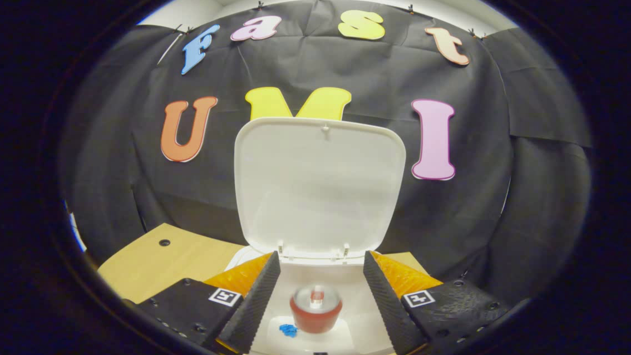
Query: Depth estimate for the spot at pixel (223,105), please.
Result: 529 millimetres
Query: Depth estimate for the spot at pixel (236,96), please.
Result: 523 millimetres
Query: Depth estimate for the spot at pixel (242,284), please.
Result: 86 millimetres
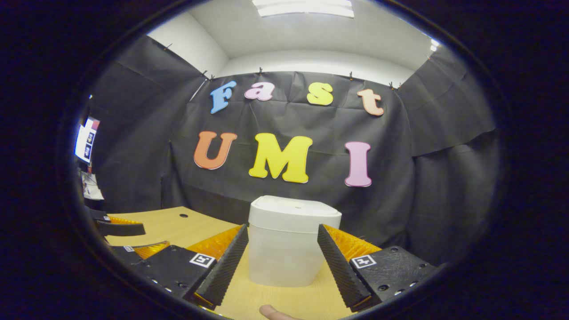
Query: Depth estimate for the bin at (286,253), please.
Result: 246 millimetres
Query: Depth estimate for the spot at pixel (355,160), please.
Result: 769 millimetres
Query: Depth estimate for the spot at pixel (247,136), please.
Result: 869 millimetres
